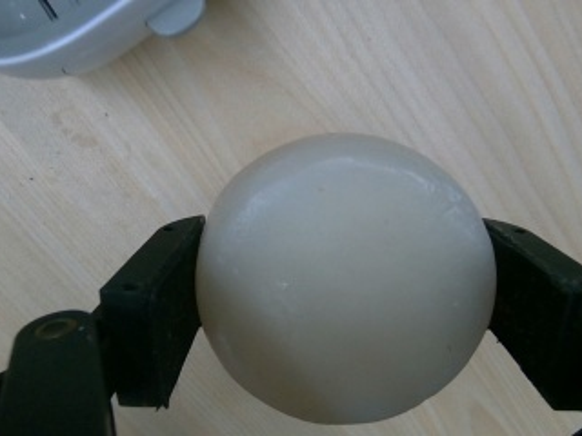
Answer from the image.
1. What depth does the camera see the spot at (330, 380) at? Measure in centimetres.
8.2 centimetres
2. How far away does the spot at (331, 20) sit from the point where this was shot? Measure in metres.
0.173 metres
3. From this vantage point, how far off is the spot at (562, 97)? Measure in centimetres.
18.9 centimetres
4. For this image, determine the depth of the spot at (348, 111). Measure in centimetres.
18.1 centimetres
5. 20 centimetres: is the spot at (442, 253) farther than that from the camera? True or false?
false
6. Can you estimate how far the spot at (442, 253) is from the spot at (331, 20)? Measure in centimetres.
13.5 centimetres
